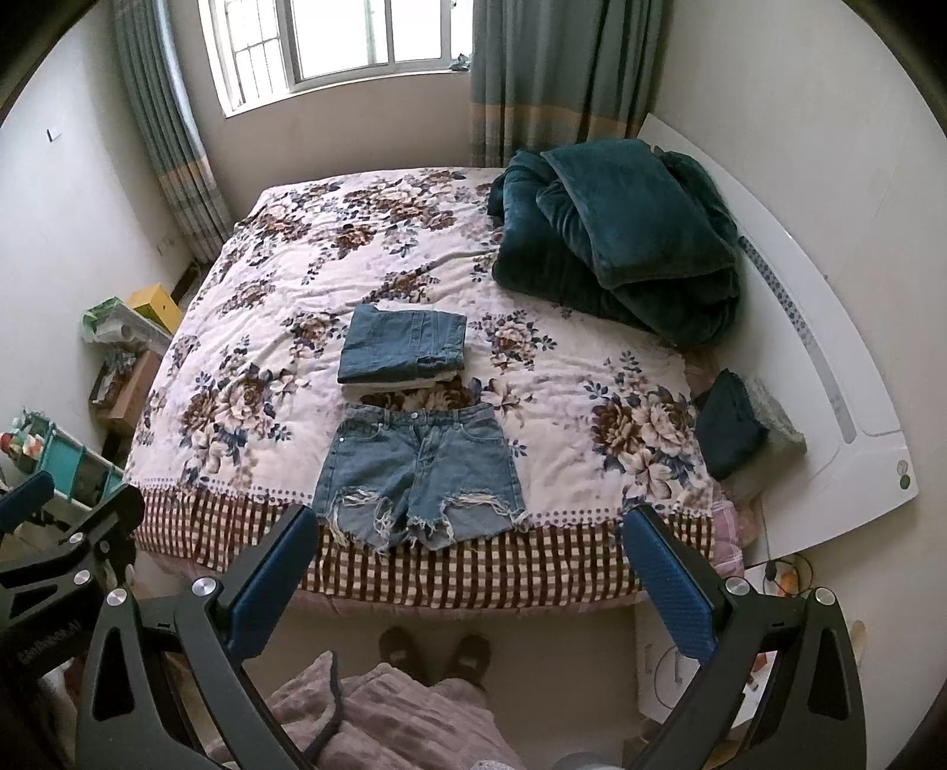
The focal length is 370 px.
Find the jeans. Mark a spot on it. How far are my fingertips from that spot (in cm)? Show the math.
Where the fingertips would meet: pixel (477, 500), depth ≈ 12.9 cm
Jeans: pixel (432, 480), depth ≈ 42.7 cm
Ahead = object depth - fingertip depth = 42.7 - 12.9 = 29.8 cm
Right of the fingertips ≈ -5.1 cm
Down from the fingertips ≈ 5.9 cm
Distance = sqrt(ahead^2 + right^2 + down^2) = sqrt(29.8^2 + (-5.1)^2 + 5.9^2) = 30.8 cm
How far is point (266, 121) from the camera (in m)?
0.72
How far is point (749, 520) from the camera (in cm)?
43.3
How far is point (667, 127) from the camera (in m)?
0.66
